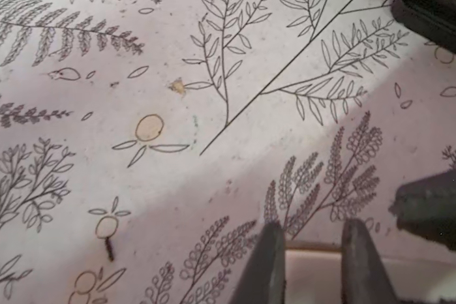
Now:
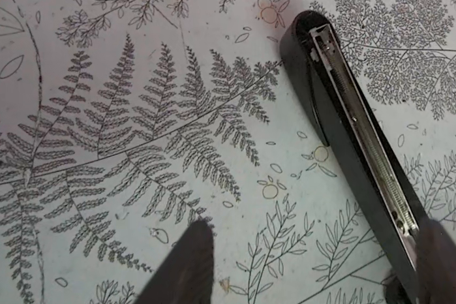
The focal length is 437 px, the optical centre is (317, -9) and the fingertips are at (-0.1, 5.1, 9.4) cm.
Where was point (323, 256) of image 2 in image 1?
[295, 10]
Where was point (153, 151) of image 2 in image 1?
out of view
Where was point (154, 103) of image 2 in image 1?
out of view
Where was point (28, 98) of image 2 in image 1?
out of view
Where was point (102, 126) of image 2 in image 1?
out of view
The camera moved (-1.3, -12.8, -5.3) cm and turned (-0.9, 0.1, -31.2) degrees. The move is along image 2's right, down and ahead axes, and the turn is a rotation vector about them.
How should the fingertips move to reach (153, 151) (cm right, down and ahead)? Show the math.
Same point in image 1: out of view, so can't triangulate
Depth by eye ≈ 21.2 cm
Right of the camera ≈ -7.9 cm
Down from the camera ≈ 7.2 cm
From the fingertips = (right, down, depth) - fingertips = (-7.9, 7.2, 21.2) - (-0.1, 5.1, 9.4) = (-7.8, 2.1, 11.8) cm
Is that point where the fingertips would close? no
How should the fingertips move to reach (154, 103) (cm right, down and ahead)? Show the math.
Same point in image 1: out of view, so can't triangulate
Depth by eye ≈ 22.0 cm
Right of the camera ≈ -8.2 cm
Down from the camera ≈ 5.2 cm
From the fingertips = (right, down, depth) - fingertips = (-8.2, 5.2, 22.0) - (-0.1, 5.1, 9.4) = (-8.1, 0.1, 12.6) cm
Is that point where the fingertips would close? no
